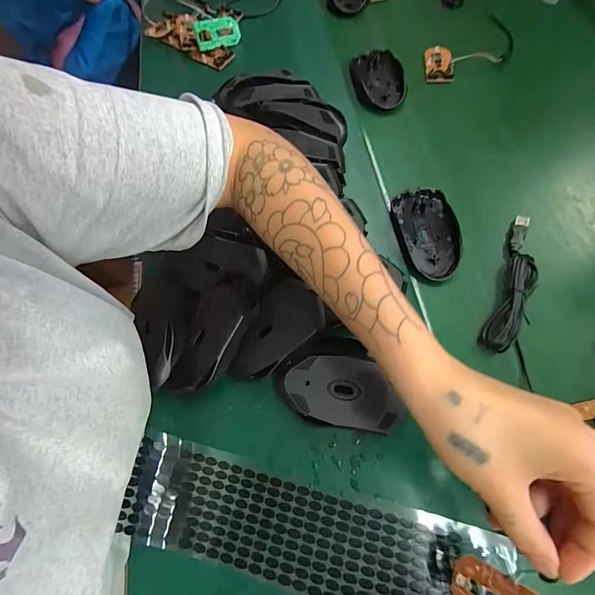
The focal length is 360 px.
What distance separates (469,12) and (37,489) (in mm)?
747

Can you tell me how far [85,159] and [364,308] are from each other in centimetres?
17.6

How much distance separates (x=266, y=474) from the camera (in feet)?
1.027

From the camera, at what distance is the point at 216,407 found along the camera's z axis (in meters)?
0.338

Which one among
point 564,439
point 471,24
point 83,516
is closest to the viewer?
point 564,439

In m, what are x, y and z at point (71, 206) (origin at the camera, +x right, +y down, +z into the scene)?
(-0.121, -0.049, 0.192)

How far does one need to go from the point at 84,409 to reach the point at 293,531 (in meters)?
0.200

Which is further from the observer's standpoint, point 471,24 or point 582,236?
point 471,24

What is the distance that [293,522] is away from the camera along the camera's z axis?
297mm

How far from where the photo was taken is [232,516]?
30.4 centimetres

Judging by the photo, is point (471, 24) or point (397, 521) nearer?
point (397, 521)

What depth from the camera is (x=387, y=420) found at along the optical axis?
11.79 inches

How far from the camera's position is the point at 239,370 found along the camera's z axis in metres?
0.328

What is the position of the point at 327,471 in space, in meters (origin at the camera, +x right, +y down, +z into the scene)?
(0.026, 0.151, 0.310)

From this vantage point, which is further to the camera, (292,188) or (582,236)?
(582,236)

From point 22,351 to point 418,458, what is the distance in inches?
11.86

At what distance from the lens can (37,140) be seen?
167 millimetres

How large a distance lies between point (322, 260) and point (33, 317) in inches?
6.49

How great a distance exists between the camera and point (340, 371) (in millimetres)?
319

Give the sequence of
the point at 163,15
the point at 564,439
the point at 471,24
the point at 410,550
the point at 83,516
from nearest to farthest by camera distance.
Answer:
the point at 564,439
the point at 83,516
the point at 410,550
the point at 471,24
the point at 163,15

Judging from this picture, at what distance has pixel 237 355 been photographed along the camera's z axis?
33.0 centimetres

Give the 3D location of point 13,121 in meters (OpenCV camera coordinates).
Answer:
(-0.127, -0.079, 0.160)

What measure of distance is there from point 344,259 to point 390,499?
0.689 feet
